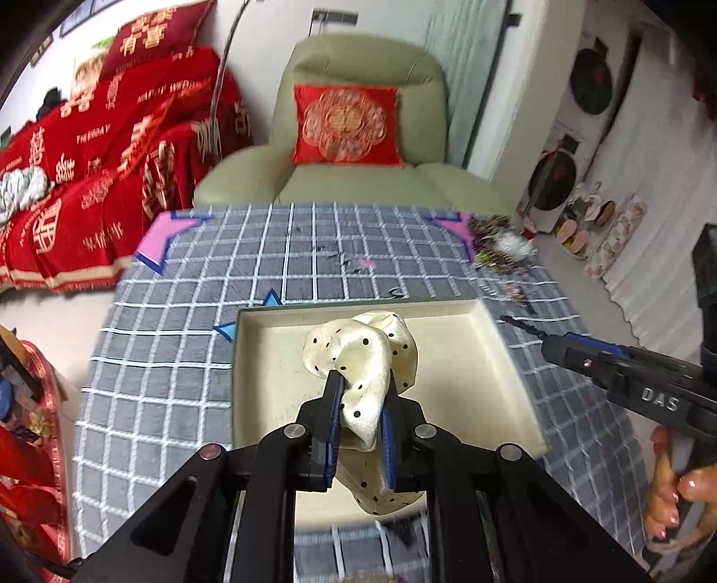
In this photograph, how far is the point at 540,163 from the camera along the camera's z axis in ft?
3.931

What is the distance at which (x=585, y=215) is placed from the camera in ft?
5.006

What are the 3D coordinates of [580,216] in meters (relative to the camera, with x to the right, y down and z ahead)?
(1.717, -0.711, 1.580)

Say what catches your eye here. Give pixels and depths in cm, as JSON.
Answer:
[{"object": "cream polka-dot scrunchie", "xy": [363, 359], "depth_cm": 10.4}, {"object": "cream tray", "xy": [453, 359], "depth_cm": 30.4}]

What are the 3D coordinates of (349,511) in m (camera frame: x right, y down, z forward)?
(-0.010, 0.173, 0.187)

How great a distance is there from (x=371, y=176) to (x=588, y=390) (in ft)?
2.770

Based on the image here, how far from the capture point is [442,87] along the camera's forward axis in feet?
3.149

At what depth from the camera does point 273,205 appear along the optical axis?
467 millimetres

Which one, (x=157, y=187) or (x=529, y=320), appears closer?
(x=529, y=320)

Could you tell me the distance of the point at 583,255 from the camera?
1712mm

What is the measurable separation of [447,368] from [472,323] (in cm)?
8.6

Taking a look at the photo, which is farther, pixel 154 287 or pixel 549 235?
pixel 549 235

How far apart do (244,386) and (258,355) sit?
0.136ft

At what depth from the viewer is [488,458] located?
62 millimetres

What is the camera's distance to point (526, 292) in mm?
418

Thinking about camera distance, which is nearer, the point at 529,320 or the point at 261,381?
the point at 261,381

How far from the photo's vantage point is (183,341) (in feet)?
0.872

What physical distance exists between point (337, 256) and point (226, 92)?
133.6 centimetres
